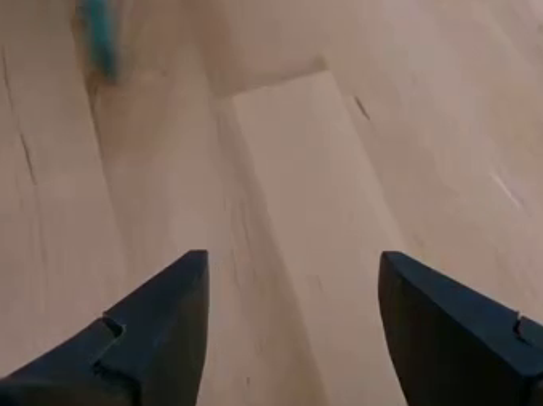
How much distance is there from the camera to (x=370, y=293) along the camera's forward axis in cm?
16.8

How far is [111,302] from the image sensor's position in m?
0.164

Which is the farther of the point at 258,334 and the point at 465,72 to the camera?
the point at 465,72

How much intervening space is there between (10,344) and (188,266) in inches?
3.72

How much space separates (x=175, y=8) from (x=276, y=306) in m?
0.128

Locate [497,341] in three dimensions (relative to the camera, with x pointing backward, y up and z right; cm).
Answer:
(-7.0, -1.8, 3.0)

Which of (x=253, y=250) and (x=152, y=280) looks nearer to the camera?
(x=152, y=280)

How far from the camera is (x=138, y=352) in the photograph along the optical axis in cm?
6.4

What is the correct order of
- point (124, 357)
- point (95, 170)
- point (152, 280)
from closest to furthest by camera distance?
point (124, 357)
point (152, 280)
point (95, 170)

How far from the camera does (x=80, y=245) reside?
0.171 meters

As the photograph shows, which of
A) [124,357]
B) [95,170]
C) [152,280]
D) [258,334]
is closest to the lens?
[124,357]

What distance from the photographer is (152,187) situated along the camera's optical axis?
180 mm

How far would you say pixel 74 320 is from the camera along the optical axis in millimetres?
161

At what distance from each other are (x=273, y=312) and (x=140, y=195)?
0.060m

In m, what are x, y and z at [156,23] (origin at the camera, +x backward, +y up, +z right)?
(-0.208, 0.073, -0.047)

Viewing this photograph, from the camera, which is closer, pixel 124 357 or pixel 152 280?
pixel 124 357

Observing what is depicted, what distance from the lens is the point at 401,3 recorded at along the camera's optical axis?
0.214 meters

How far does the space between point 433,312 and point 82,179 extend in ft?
0.445

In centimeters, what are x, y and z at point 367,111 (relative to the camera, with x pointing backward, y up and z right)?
(-19.3, 3.4, 3.5)

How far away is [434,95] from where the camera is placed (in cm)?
19.7

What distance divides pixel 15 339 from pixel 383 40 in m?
0.170

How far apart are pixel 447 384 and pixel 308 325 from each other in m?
0.085

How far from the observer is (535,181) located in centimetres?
18.4
